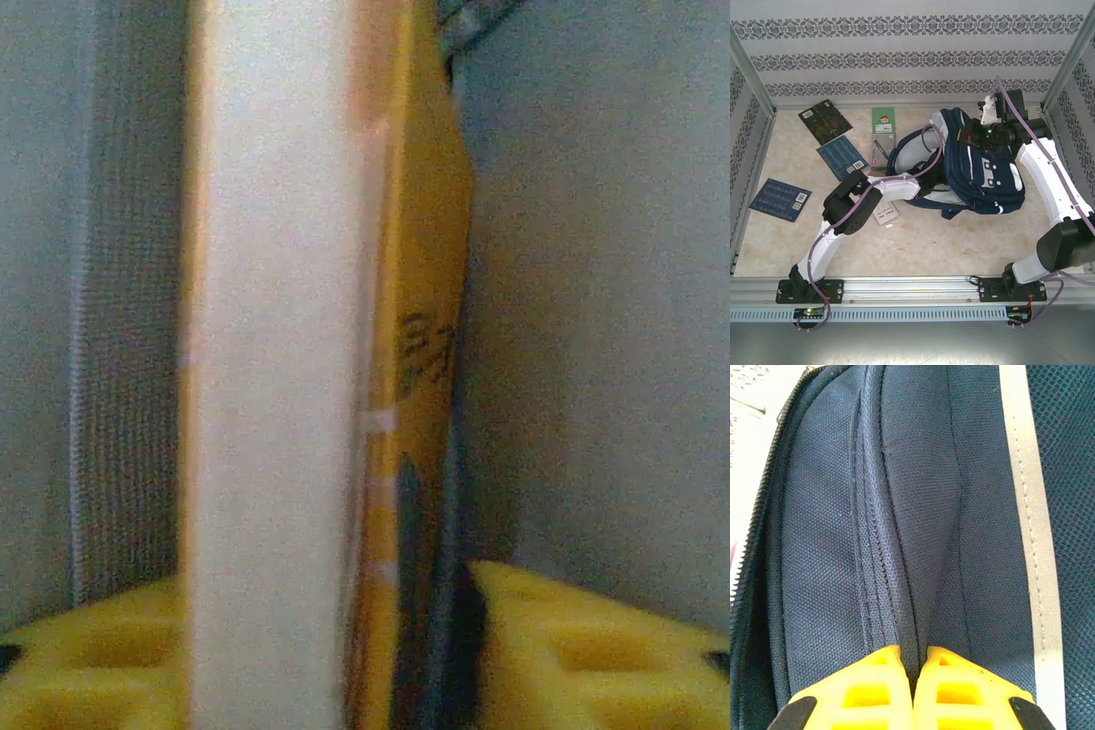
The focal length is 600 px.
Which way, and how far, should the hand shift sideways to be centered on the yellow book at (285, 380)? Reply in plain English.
Roughly 7 millimeters to the left for the yellow book at (285, 380).
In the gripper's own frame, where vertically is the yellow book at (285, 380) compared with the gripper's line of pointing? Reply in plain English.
Target offset 47 millimeters up.
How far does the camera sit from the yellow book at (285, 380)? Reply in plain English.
Close to 56 millimeters.
